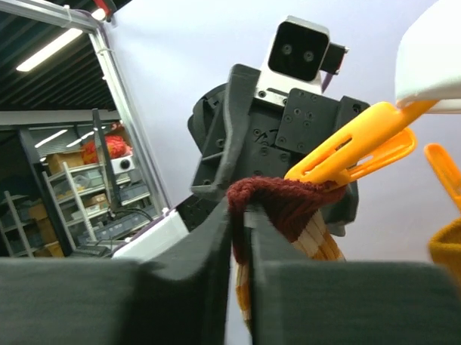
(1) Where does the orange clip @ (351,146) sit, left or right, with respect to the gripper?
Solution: Right
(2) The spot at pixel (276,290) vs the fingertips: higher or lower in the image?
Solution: Lower
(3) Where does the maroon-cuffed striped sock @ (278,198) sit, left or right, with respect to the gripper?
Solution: Right
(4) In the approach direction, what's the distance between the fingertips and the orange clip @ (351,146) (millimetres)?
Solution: Approximately 15 mm
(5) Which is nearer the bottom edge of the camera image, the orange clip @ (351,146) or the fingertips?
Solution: The fingertips
